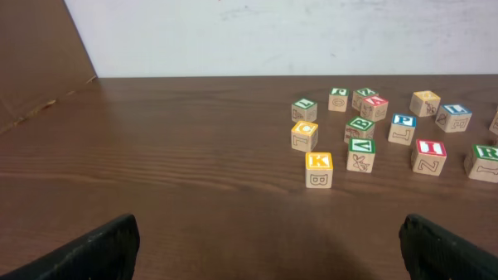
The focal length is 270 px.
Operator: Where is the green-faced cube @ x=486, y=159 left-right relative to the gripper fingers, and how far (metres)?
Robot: 0.243 metres to the right
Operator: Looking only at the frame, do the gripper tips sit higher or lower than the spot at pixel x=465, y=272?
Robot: higher
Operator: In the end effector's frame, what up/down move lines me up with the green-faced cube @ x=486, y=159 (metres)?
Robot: 0.082 metres down
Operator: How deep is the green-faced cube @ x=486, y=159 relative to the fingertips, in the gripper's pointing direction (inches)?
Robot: about 7.2 inches
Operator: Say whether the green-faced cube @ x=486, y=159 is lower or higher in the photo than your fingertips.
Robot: higher
